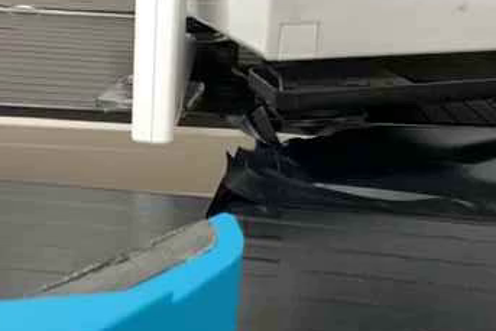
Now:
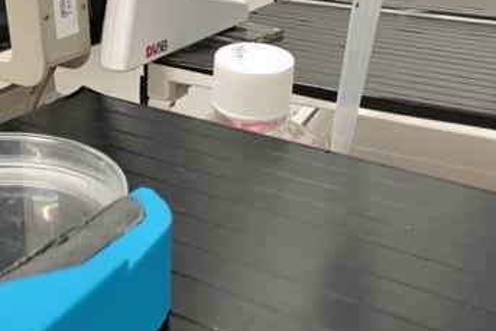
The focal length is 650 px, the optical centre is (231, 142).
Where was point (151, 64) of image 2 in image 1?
out of view
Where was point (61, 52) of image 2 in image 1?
out of view
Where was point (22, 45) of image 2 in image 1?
out of view
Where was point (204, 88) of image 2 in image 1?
out of view
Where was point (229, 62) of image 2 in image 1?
out of view
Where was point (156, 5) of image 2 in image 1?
out of view
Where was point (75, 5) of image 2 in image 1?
out of view
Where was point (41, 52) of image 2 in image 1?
out of view
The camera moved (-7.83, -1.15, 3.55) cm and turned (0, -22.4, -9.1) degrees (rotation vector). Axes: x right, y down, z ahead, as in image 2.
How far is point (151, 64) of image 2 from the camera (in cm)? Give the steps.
Match in image 1: out of view, so can't triangulate
Depth ≈ 30.3 cm
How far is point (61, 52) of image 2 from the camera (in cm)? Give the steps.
Match in image 1: out of view, so can't triangulate
Depth ≈ 27.7 cm
